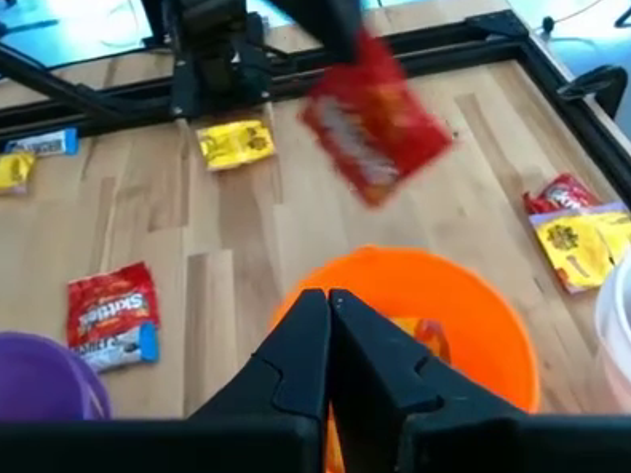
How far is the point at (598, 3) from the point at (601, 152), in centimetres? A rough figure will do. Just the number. 221
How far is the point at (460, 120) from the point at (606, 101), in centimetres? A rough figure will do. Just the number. 15
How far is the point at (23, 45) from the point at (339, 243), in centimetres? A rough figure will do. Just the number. 279
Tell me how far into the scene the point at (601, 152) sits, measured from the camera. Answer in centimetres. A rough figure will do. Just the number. 51
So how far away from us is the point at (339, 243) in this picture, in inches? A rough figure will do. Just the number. 19
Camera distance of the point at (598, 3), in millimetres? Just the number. 2280
